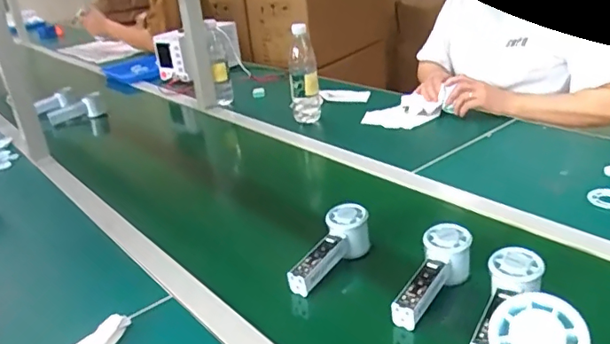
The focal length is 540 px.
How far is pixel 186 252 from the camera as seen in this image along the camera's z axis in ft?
5.70

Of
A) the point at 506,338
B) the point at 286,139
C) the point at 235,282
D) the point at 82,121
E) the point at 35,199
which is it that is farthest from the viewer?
the point at 235,282

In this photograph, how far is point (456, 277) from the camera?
0.67 meters

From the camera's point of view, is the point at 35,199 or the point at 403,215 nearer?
the point at 35,199

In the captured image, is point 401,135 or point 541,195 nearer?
point 541,195

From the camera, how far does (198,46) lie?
1416 mm

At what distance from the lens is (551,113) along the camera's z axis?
3.796 feet

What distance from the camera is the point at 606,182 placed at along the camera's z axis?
2.861ft

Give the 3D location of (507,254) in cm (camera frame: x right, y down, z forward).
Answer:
(23.8, 9.6, 62.9)

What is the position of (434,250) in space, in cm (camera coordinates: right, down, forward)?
(16.2, 9.9, 67.3)

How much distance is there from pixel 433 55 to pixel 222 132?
2.064ft

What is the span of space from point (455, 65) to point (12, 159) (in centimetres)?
111.5

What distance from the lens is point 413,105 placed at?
124.2 cm

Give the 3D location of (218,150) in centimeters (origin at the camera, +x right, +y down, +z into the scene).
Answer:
(-25.4, -6.4, 157.4)

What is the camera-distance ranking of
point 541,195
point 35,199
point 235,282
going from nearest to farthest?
point 541,195
point 35,199
point 235,282

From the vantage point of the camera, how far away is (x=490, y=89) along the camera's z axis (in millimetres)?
1159

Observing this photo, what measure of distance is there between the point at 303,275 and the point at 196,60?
0.91 metres

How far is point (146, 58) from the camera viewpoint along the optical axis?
2.08 meters

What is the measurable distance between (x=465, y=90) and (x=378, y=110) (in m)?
0.22

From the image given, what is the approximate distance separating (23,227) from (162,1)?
150.4cm

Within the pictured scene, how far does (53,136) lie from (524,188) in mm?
1283

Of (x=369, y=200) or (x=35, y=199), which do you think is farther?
(x=369, y=200)

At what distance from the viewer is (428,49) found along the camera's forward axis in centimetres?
148.0
